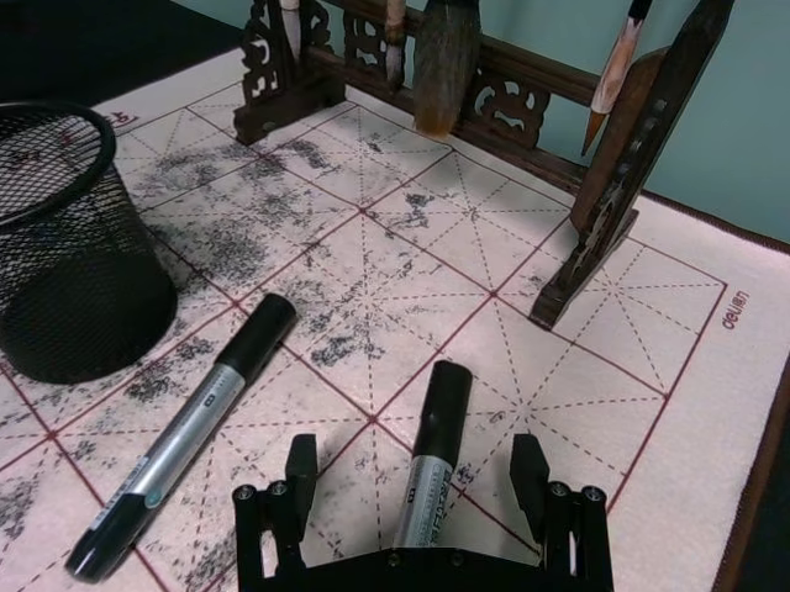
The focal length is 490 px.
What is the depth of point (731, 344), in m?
0.257
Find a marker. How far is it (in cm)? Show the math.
Position in the image: (237, 369)
Edge pixels: (166, 428), (198, 451)
Size in pixels = √((198 − 166)² + (451 − 428)²) = 39 px
Physical size ≈ 1.7 cm
Distance = focal length × physical size / size in pixels = 490 × 1.7 / 39 = 21.4 cm
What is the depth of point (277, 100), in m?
0.365
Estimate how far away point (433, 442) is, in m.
0.201
